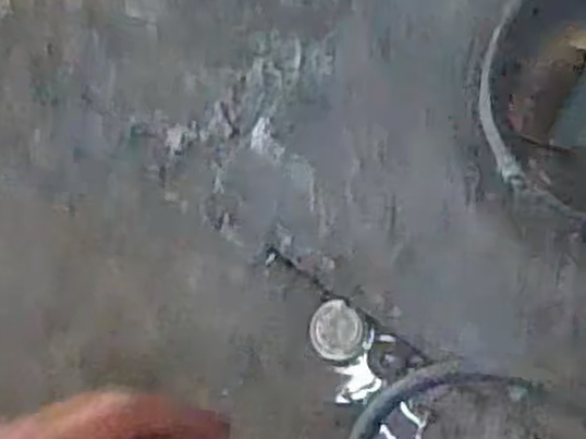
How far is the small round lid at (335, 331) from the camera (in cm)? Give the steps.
Edges: (338, 298), (338, 364)
True size ≈ 4.9 cm
Size in the image = 364 − 298 = 66 px
Focal length ≈ 870 px
Distance from the camera = focal length × true size / size in the image = 870 × 4.9 / 66 = 64.6 cm
